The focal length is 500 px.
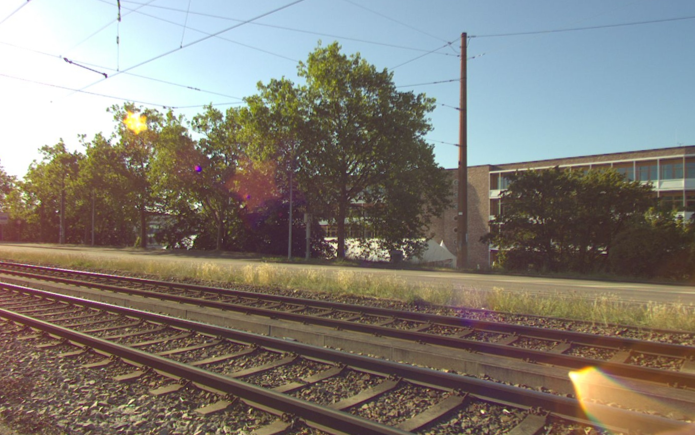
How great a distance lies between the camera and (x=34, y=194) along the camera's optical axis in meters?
54.5

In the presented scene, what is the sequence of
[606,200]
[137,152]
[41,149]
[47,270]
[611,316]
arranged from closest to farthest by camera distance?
[611,316], [47,270], [606,200], [137,152], [41,149]

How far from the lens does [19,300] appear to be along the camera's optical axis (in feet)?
33.6

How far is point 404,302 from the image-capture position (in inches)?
395

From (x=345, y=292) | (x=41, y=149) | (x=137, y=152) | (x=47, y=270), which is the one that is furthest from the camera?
(x=41, y=149)

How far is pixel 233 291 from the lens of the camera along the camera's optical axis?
12587 millimetres

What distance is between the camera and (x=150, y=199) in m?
43.8

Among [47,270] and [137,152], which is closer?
[47,270]

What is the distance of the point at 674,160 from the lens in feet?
232

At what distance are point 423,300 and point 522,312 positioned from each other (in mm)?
1802

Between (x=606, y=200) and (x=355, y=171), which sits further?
(x=355, y=171)

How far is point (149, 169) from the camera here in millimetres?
45057

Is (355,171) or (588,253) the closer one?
(588,253)

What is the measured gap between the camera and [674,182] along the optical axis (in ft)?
228

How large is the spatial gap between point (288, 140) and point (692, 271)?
2221 cm

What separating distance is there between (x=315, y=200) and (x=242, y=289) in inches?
972

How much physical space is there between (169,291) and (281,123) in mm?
22137

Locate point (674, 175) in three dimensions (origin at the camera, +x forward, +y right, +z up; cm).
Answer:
(7059, 4236, 526)

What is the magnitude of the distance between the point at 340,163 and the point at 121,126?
90.2ft

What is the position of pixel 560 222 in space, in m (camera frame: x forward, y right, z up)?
(31.02, 12.39, -0.29)

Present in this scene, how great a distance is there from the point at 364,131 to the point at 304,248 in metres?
9.73

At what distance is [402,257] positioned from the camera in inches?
1322

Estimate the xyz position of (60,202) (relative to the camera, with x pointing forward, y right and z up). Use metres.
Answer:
(58.36, -34.89, 1.77)
